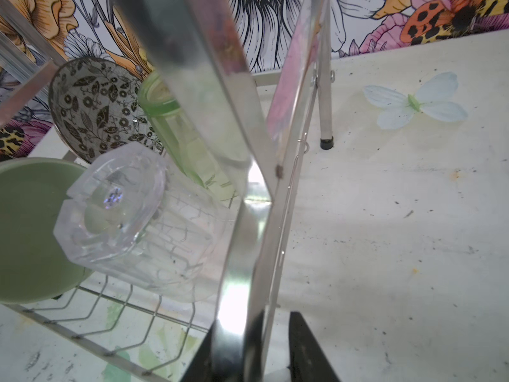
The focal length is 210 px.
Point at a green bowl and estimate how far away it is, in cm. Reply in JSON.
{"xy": [15, 267], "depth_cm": 17.0}
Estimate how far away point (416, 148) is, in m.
0.233
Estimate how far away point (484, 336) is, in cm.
15.1
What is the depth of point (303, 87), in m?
0.097
